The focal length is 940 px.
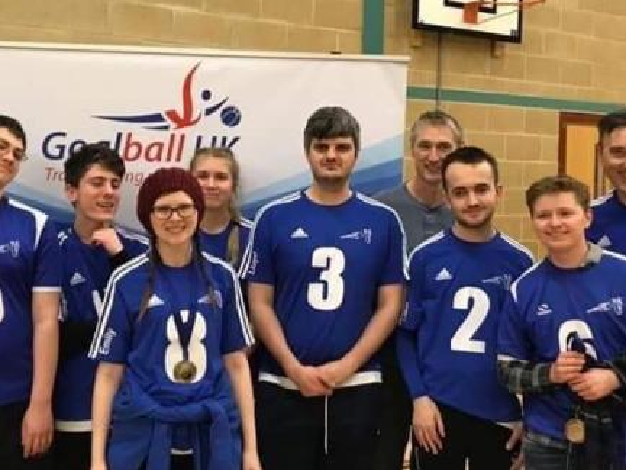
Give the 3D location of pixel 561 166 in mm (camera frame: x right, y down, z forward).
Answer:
(1970, -548, 7560)

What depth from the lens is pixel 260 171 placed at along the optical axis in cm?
339

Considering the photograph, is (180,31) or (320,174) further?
(180,31)

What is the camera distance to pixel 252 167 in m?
3.39

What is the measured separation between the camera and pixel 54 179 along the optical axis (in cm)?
322

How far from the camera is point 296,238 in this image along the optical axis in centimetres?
275

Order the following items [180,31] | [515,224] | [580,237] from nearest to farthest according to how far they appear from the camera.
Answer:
[580,237] < [180,31] < [515,224]

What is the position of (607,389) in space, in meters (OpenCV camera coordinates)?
(0.71, 0.37, 2.32)

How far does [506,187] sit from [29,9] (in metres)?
3.81

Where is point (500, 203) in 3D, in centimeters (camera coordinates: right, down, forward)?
(139, -23, 706)

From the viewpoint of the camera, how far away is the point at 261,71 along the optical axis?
3.36m

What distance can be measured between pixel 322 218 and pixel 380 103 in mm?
768

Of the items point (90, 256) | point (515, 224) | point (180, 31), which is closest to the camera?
point (90, 256)

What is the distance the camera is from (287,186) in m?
3.40

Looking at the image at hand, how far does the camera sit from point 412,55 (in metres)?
6.53

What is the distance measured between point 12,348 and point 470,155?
140 cm

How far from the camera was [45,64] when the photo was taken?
3186mm

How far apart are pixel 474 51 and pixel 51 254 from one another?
4780 mm

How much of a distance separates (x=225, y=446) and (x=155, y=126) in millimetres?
1279

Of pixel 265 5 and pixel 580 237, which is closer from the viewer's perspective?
pixel 580 237

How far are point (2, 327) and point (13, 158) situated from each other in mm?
476

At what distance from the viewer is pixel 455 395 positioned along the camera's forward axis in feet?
8.88

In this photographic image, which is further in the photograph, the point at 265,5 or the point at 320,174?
the point at 265,5
